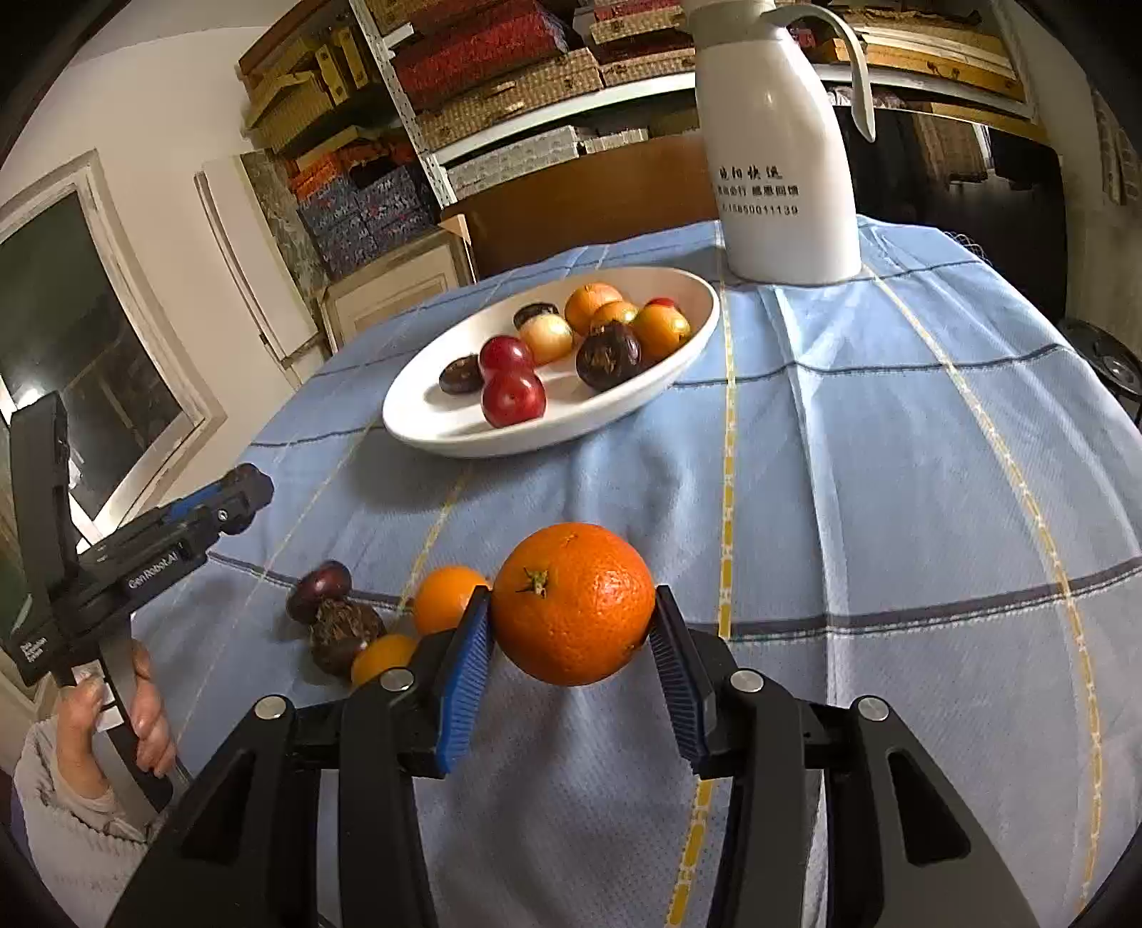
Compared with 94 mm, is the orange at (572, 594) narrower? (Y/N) Y.
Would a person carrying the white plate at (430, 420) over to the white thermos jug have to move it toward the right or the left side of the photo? Right.
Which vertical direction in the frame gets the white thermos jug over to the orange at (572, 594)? Down.
